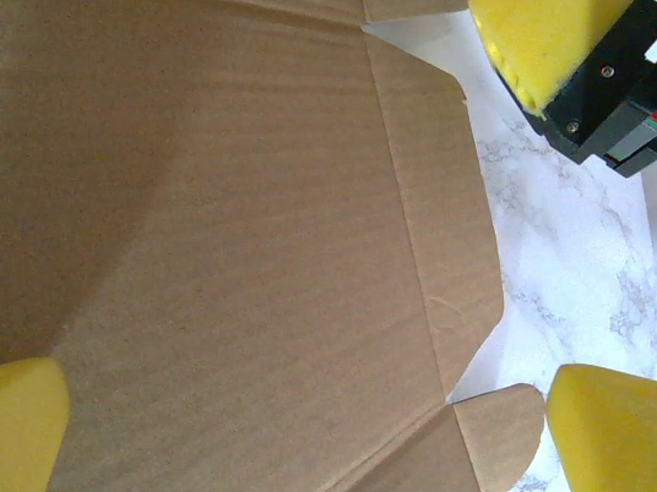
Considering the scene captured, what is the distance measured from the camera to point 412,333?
0.195 meters

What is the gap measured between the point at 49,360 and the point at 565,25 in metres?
0.218

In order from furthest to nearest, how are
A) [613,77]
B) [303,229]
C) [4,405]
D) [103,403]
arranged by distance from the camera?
[613,77], [303,229], [103,403], [4,405]

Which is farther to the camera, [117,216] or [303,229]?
[303,229]

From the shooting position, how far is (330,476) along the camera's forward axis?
15.9cm

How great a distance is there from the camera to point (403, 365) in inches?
7.43

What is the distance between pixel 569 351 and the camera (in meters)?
0.314

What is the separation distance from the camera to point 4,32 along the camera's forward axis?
0.321 feet

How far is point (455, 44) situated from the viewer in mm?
255

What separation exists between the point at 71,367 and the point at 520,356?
22.9 cm

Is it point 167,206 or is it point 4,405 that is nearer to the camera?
point 4,405

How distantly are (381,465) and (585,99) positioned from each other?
164 millimetres

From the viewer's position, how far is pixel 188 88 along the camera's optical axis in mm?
130

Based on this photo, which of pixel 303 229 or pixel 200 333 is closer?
pixel 200 333

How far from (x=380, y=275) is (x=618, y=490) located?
112mm

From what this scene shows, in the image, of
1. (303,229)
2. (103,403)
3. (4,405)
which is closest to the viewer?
(4,405)

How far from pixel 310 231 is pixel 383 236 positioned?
0.130 ft

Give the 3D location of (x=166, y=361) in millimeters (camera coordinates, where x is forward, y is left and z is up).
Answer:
(118, 41, -29)

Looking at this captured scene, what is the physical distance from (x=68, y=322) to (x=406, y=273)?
130mm

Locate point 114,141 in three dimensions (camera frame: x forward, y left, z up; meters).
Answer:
(0.113, 0.052, 0.026)

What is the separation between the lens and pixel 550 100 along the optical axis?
199 mm

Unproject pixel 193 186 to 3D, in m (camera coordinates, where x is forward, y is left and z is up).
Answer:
(0.128, 0.037, 0.016)

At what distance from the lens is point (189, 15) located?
13.3 centimetres
